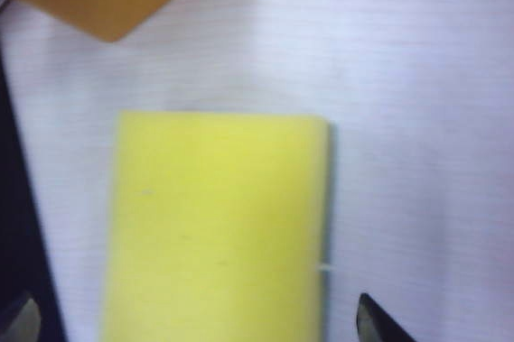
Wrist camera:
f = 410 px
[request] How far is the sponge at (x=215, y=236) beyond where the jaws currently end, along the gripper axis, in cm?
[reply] 2.6 centimetres
